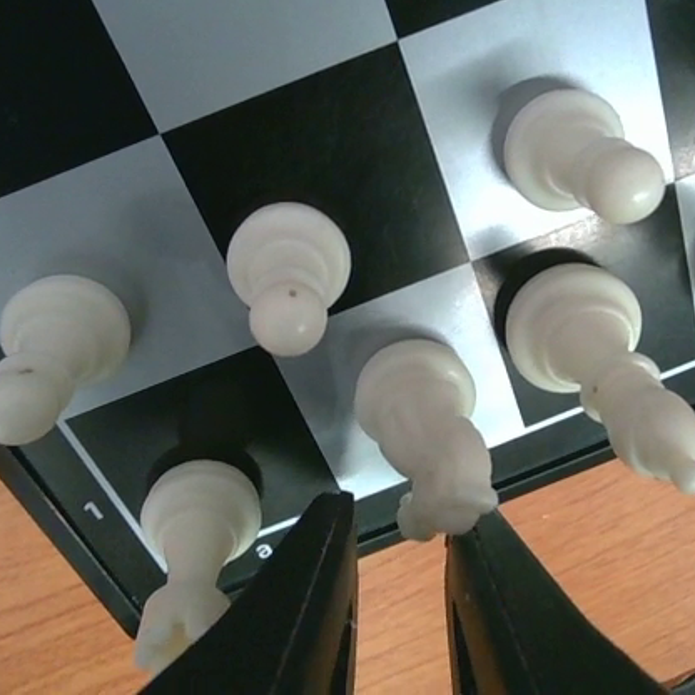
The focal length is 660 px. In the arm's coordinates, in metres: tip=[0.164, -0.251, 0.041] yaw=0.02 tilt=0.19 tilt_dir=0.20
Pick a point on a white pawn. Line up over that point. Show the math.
White pawn: pixel (62, 326)
Where the gripper would land: (388, 479)
Error right in the picture ~ -0.041 m
Error up in the picture ~ 0.035 m
Picture right, in the arm's axes = (cos(yaw), sin(yaw)) = (cos(0.02), sin(0.02)) = (1.000, 0.020)
Picture up, in the arm's axes = (-sin(yaw), cos(yaw)) = (-0.020, 1.000)
Move = error right * picture right + error up * picture up = -0.041 * (1.000, 0.020) + 0.035 * (-0.020, 1.000) = (-0.042, 0.034) m
New position = tip + move = (0.164, -0.251) + (-0.042, 0.034) = (0.122, -0.217) m
Length of the move = sqrt((-0.042)**2 + 0.034**2) = 0.054 m
Lined up already (within 0.02 m)? 0.054 >= 0.02, so no
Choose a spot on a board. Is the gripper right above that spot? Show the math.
Board: pixel (104, 76)
Where the gripper would land: (388, 479)
Error right in the picture ~ -0.033 m
Error up in the picture ~ 0.064 m
Picture right, in the arm's axes = (cos(yaw), sin(yaw)) = (cos(0.02), sin(0.02)) = (1.000, 0.020)
Picture up, in the arm's axes = (-sin(yaw), cos(yaw)) = (-0.020, 1.000)
Move = error right * picture right + error up * picture up = -0.033 * (1.000, 0.020) + 0.064 * (-0.020, 1.000) = (-0.034, 0.063) m
New position = tip + move = (0.164, -0.251) + (-0.034, 0.063) = (0.130, -0.188) m
Length of the move = sqrt((-0.034)**2 + 0.063**2) = 0.072 m
Lined up (within 0.02 m)? 0.072 >= 0.02, so no
